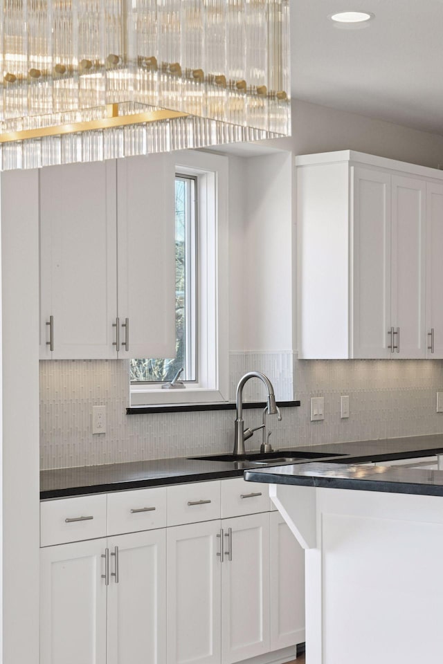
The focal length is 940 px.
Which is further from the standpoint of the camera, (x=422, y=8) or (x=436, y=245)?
(x=436, y=245)

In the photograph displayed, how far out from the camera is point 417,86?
4809 millimetres

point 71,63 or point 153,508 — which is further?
point 153,508

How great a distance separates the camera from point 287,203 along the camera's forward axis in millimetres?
5062

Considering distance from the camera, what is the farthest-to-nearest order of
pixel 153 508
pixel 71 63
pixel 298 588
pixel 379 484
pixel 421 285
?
pixel 421 285 > pixel 298 588 > pixel 153 508 > pixel 379 484 > pixel 71 63

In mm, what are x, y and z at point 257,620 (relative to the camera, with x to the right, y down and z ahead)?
(156, 1263, 4125)

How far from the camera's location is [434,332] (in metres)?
5.47

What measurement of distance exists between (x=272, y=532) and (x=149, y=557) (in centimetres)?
75

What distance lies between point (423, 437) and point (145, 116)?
4257 mm

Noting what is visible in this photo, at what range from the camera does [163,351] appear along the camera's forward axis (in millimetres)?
4121

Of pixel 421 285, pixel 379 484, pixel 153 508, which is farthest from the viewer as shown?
pixel 421 285

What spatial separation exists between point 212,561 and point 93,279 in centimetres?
127

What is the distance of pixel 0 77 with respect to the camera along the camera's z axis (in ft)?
5.58

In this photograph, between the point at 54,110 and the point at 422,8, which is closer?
the point at 54,110

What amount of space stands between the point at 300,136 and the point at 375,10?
1.38 meters

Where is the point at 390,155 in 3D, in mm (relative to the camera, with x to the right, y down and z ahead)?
(990, -1039, 5547)

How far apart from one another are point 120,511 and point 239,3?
89.3 inches

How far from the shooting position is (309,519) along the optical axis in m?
2.73

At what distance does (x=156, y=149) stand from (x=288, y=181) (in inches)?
126

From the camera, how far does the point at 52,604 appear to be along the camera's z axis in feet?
10.9

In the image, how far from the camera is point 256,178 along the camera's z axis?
5184 millimetres

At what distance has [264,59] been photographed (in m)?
1.76

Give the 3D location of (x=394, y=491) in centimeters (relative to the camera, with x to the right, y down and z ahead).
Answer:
(44, 40, 239)
